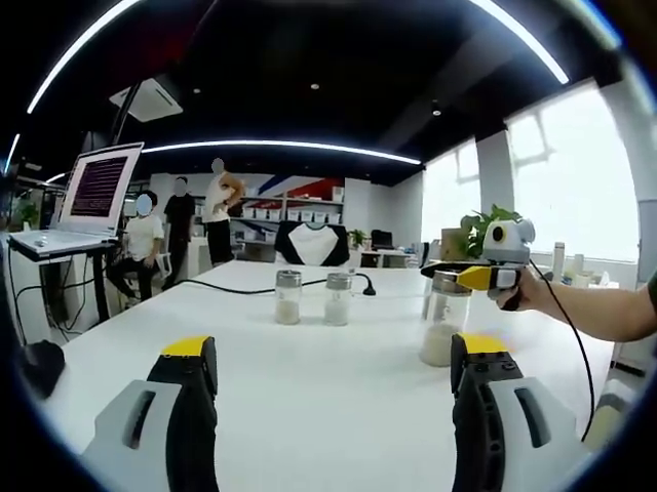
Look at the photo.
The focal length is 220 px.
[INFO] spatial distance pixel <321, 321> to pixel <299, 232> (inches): 41.0
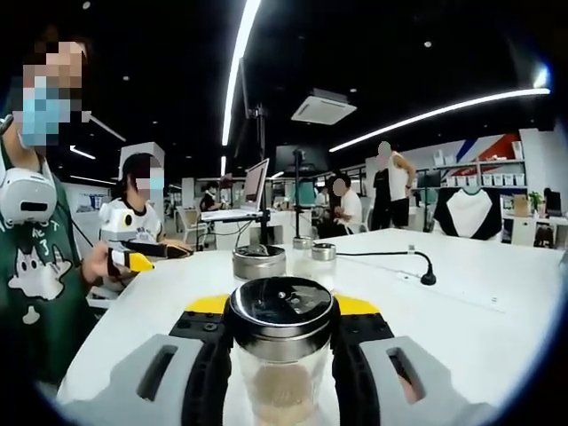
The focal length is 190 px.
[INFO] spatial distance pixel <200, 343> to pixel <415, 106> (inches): 162.7
